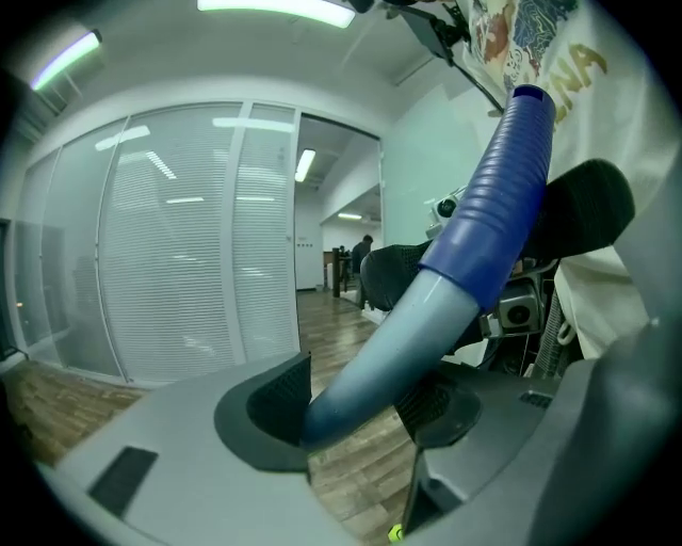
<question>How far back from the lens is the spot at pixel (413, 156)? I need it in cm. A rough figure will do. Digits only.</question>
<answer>118</answer>
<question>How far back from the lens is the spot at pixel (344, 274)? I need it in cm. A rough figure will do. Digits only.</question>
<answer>435</answer>
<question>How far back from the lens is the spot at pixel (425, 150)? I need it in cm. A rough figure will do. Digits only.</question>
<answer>107</answer>
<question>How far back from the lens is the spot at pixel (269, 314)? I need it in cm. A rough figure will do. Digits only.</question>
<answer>115</answer>
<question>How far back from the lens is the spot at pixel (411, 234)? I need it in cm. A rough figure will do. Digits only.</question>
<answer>133</answer>
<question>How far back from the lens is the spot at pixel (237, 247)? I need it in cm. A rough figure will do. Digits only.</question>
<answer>101</answer>
